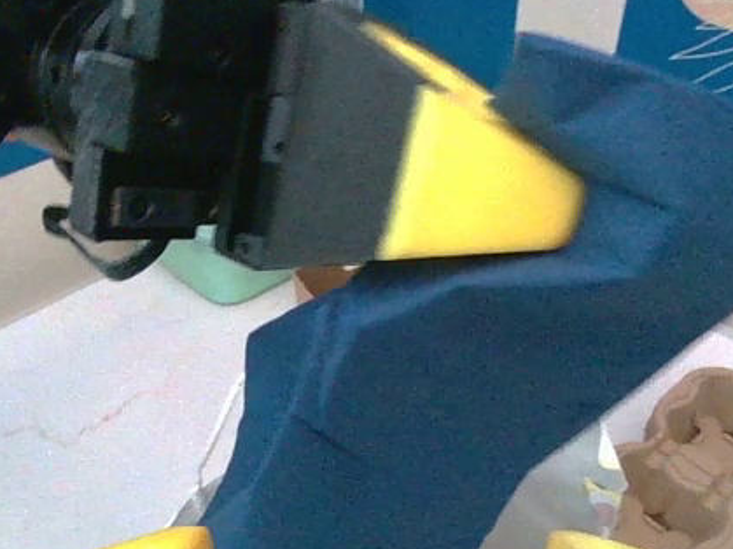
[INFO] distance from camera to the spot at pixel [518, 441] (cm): 17
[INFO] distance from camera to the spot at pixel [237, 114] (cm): 17
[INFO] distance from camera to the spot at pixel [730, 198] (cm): 14
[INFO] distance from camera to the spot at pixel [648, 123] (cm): 13
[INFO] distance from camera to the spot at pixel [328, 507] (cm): 17
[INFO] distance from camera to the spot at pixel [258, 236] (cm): 17
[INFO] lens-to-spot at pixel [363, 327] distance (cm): 14
